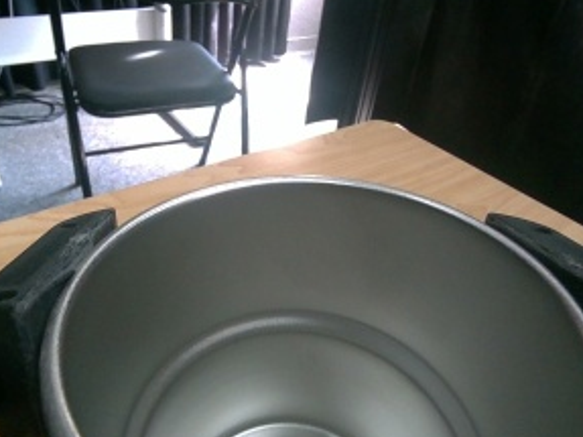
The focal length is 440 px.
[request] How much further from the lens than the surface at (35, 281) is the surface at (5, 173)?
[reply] 4.3ft.
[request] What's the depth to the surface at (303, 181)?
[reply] 0.3ft.
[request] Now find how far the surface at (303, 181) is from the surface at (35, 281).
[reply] 0.2ft.
